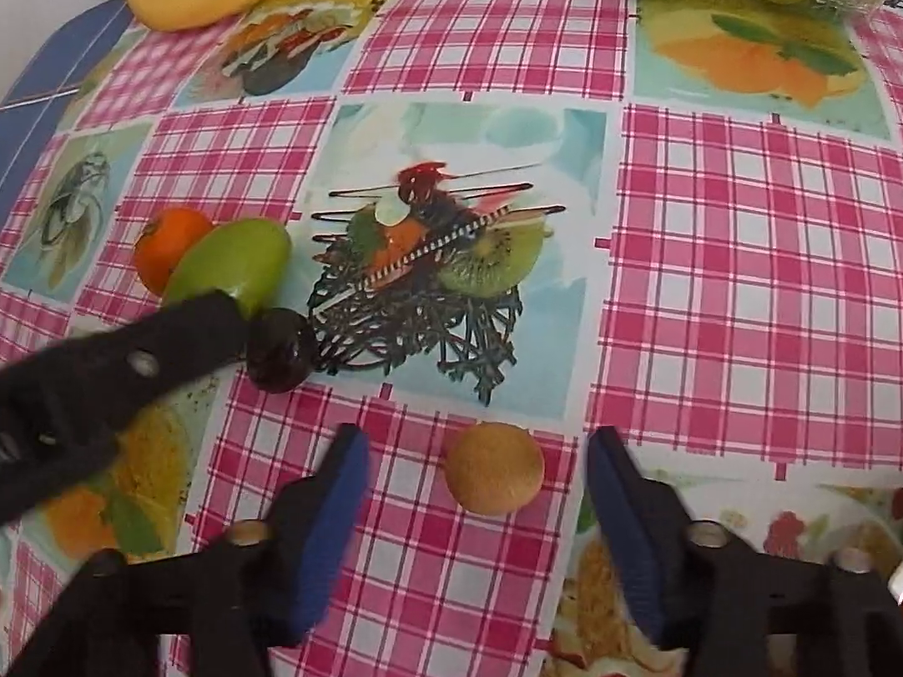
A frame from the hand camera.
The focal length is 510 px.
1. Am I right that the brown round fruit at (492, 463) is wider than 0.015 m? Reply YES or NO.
YES
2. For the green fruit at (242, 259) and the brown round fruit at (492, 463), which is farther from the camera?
The green fruit
